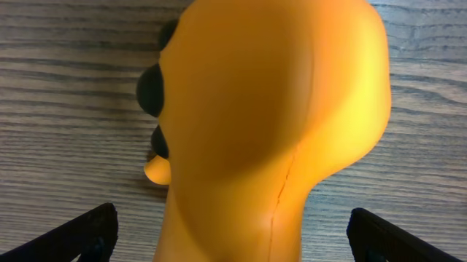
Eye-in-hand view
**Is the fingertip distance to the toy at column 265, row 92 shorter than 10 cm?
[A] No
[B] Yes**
B

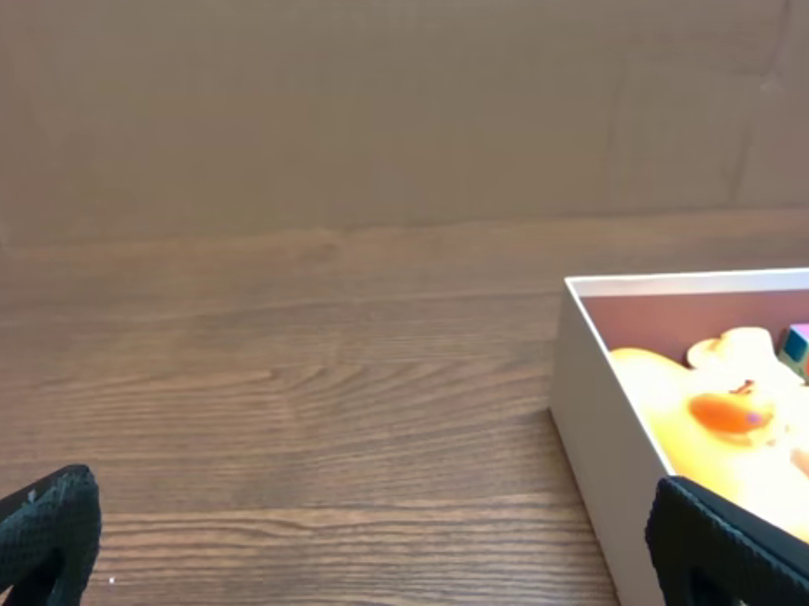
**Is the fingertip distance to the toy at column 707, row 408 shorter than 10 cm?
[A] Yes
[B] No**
B

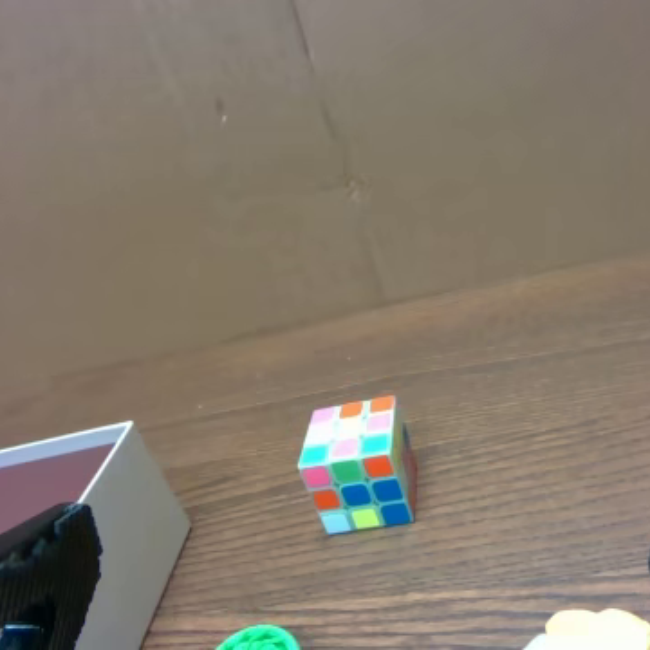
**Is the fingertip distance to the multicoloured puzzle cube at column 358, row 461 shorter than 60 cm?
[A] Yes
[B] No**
A

